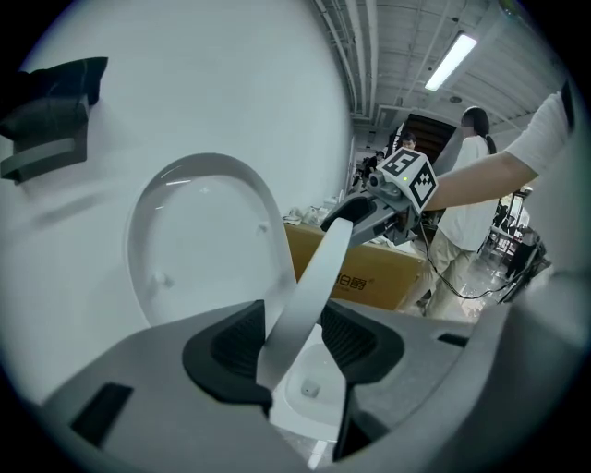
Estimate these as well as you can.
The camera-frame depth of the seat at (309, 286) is 96 mm.
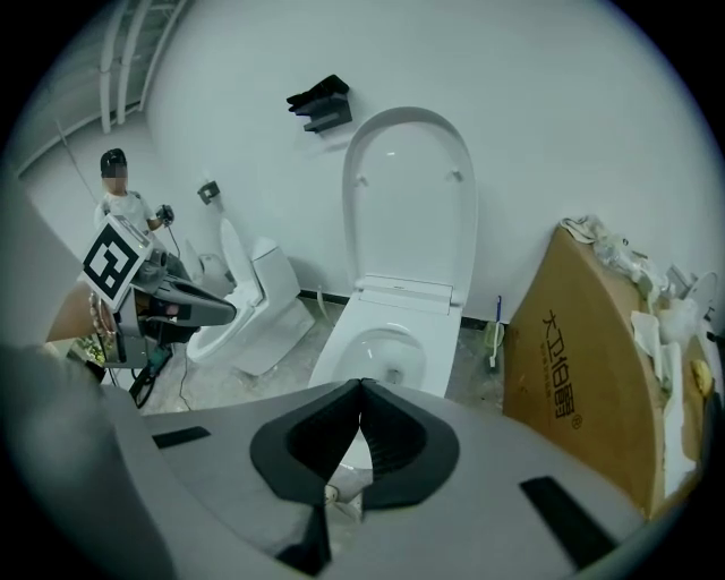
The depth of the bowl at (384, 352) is 635 mm.
